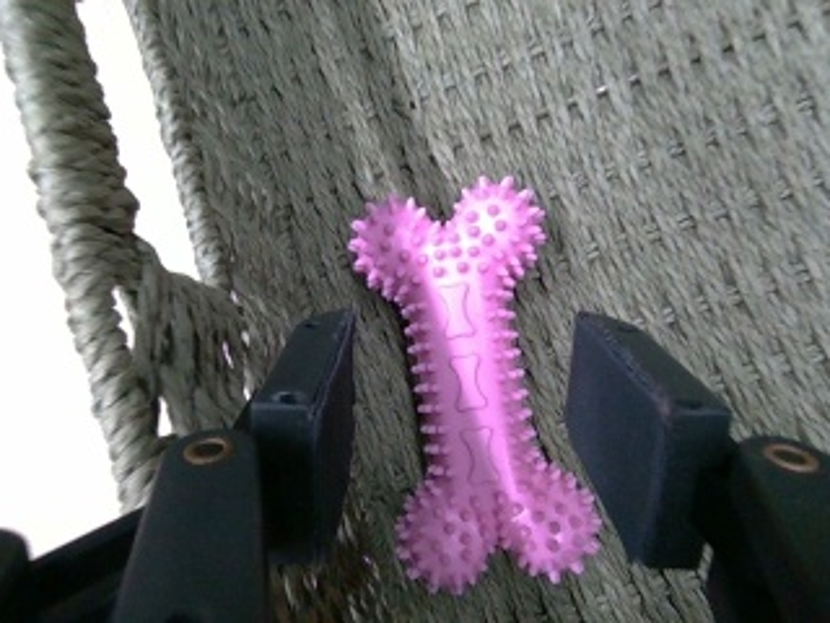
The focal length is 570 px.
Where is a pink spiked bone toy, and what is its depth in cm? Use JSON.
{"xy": [496, 499], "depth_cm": 15.8}
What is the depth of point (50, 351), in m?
0.215
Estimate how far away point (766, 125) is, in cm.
18.0
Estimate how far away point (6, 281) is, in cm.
22.0
